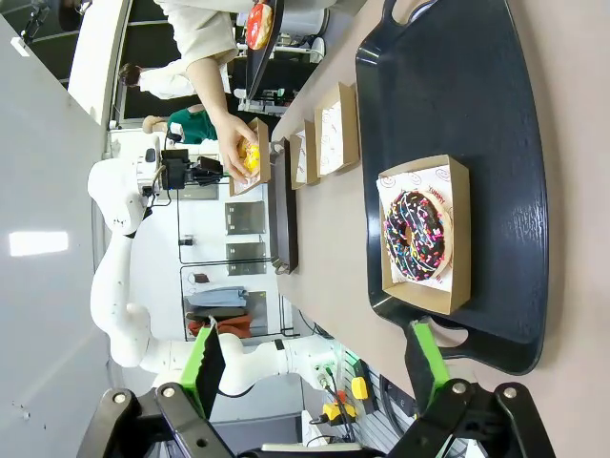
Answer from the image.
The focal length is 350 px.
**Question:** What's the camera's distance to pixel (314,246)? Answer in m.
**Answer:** Approximately 0.787 meters

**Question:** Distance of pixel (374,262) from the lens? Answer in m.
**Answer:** Approximately 0.457 meters

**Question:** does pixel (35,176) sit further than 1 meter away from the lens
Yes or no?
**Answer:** Yes

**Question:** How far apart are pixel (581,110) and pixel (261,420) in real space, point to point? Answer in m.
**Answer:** Approximately 4.981 meters

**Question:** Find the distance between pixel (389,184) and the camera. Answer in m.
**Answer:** Approximately 0.384 meters

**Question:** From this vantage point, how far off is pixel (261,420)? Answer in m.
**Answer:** Approximately 4.320 meters

